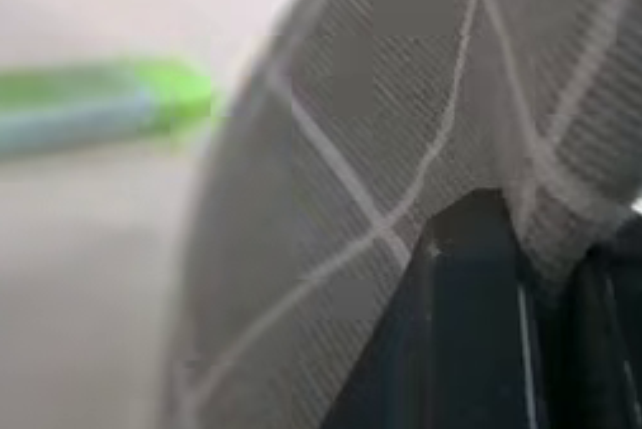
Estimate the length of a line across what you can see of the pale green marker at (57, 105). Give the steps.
Actual span ~ 2.4 cm
Edge pixels: (54, 66), (61, 150)
Span in the image = sqrt((61 - 54)**2 + (150 - 66)**2) = 84 px
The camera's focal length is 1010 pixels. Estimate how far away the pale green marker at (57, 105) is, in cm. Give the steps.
Distance from the camera = focal length * actual span / span in the image = 1010 * 2.4 / 84 = 28.9 cm
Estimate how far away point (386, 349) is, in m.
0.068
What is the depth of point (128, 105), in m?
0.307
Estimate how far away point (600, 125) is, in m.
0.076
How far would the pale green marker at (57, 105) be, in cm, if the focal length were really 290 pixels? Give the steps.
Distance from the camera = focal length * actual span / span in the image = 290 * 2.4 / 84 = 8.3 cm
